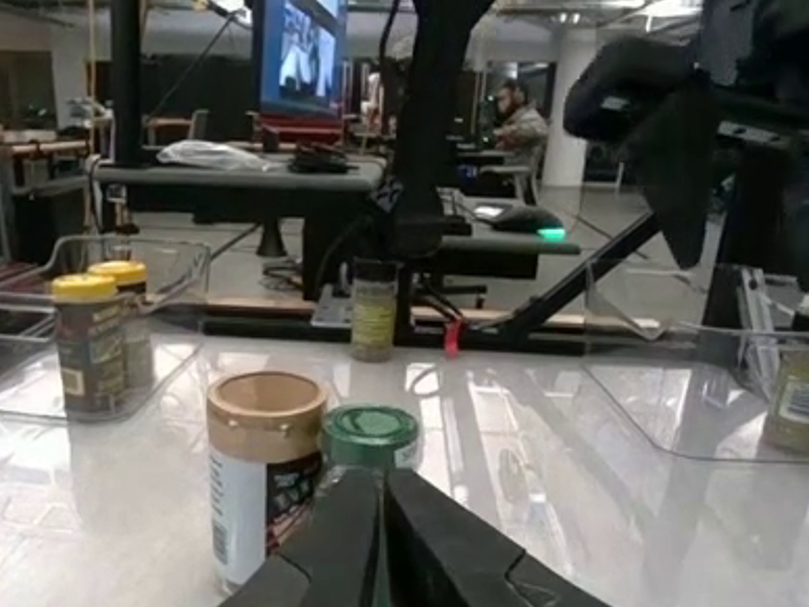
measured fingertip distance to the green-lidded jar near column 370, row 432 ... 180 mm.
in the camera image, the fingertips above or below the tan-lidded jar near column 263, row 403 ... Below.
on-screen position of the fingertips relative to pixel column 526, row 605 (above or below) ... Above.
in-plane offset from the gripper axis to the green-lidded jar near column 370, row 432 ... 11 mm right, 65 mm down.
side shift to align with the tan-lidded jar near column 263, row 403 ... 37 mm left.
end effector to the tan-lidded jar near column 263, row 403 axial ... 202 mm.
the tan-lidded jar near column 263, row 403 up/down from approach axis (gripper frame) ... 65 mm down.
